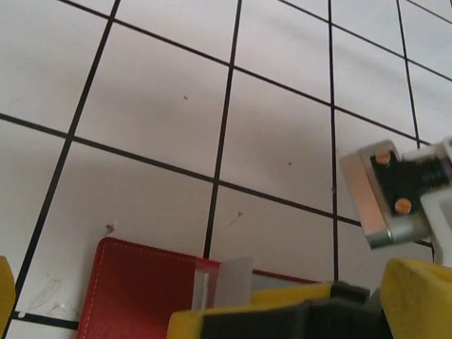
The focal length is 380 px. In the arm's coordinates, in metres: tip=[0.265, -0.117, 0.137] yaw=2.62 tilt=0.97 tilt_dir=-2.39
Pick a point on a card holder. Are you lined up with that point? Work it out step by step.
Card holder: at (131, 298)
Going straight down, the gripper lands at: (101, 298)
Error right in the image ≈ 0.017 m
Error up in the image ≈ 0.001 m
Image right, in the arm's axes = (cos(yaw), sin(yaw)) = (cos(2.62), sin(2.62)) = (-0.867, 0.498)
Image up, in the arm's axes = (-sin(yaw), cos(yaw)) = (-0.498, -0.867)
Move = error right × image right + error up × image up = 0.017 × (-0.867, 0.498) + 0.001 × (-0.498, -0.867) = (-0.015, 0.008) m
Goal = tip + move = (0.265, -0.117) + (-0.015, 0.008) = (0.250, -0.109) m
Length of the move = √((-0.015)² + 0.008²) = 0.017 m
Lined up (within 0.02 m)? 0.017 < 0.02, so yes
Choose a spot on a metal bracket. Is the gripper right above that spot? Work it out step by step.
Metal bracket: at (384, 194)
Going straight down, the gripper lands at: (101, 298)
Error right in the image ≈ 0.081 m
Error up in the image ≈ 0.033 m
Image right, in the arm's axes = (cos(yaw), sin(yaw)) = (cos(2.62), sin(2.62)) = (-0.867, 0.498)
Image up, in the arm's axes = (-sin(yaw), cos(yaw)) = (-0.498, -0.867)
Move = error right × image right + error up × image up = 0.081 × (-0.867, 0.498) + 0.033 × (-0.498, -0.867) = (-0.087, 0.012) m
Goal = tip + move = (0.265, -0.117) + (-0.087, 0.012) = (0.178, -0.105) m
Length of the move = √((-0.087)² + 0.012²) = 0.088 m
Lined up (within 0.02 m)? 0.088 ≥ 0.02, so no
